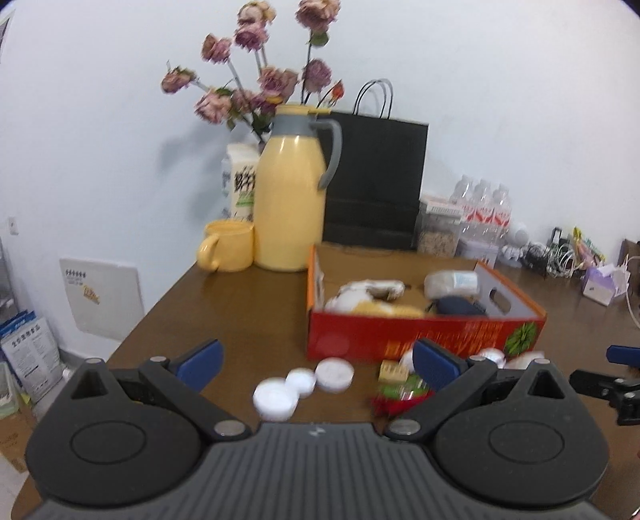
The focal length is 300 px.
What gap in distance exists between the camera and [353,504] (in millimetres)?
38

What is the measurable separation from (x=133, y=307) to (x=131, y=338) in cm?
72.7

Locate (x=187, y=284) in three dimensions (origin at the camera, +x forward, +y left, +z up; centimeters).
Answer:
(48.3, 22.6, -3.0)

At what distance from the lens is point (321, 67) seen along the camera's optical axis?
19.69 inches

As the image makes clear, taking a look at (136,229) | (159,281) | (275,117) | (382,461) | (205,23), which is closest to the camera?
(382,461)

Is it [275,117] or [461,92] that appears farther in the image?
[461,92]

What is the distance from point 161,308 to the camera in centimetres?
40.5

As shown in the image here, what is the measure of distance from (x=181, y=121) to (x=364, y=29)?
1.842 ft

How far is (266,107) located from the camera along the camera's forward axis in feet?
1.710

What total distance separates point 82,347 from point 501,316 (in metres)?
1.541

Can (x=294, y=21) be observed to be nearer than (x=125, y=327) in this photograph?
Yes

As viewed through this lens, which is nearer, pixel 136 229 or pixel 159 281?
pixel 136 229

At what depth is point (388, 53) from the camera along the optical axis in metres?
0.625

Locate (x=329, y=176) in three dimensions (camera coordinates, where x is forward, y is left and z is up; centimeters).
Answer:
(51.3, -1.9, 16.1)

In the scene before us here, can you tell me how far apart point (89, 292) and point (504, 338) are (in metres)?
1.263

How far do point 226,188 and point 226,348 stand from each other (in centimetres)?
39.3

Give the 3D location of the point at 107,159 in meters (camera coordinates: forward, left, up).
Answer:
(0.737, 0.676, 0.347)

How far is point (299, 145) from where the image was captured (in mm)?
506

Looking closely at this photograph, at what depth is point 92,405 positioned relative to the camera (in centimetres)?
5.4

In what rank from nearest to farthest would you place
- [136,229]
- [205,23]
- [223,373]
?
[223,373] < [205,23] < [136,229]

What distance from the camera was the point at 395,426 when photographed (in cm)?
6.1

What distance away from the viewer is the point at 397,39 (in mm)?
606

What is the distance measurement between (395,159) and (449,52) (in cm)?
39.5
